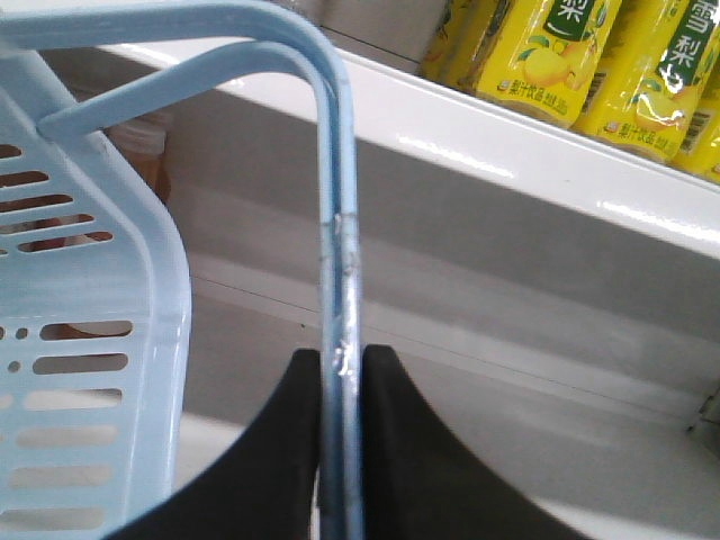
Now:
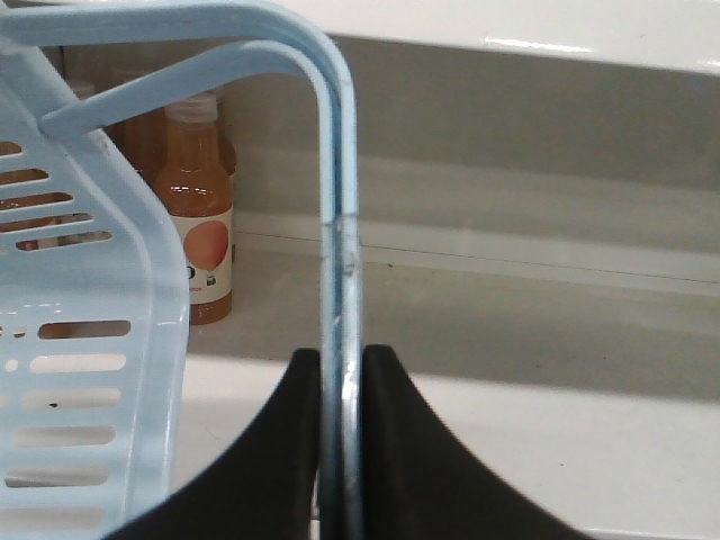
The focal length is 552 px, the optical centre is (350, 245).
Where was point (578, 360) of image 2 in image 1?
hidden
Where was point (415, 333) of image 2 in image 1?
hidden
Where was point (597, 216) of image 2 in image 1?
[499, 313]
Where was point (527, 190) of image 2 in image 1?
[441, 277]
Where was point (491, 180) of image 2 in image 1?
[411, 261]
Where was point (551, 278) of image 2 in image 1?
[450, 363]
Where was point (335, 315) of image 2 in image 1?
moved
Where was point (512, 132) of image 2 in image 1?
[437, 222]
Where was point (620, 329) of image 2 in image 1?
[504, 423]
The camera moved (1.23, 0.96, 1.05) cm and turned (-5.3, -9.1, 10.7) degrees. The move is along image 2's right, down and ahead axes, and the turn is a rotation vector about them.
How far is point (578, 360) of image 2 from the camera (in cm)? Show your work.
Same point in image 1: hidden, so can't triangulate
Depth by eye: about 48.3 cm
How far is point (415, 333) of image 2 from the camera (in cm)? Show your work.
Same point in image 1: hidden, so can't triangulate
Depth by eye: about 48.8 cm
